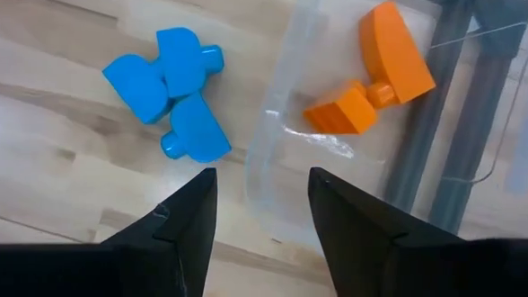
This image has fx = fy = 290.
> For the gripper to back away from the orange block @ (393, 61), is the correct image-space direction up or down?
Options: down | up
down
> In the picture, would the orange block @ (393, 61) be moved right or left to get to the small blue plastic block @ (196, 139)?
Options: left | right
left
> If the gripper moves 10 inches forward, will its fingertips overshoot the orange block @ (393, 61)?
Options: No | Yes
Yes
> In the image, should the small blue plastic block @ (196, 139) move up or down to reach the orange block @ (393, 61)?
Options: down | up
up
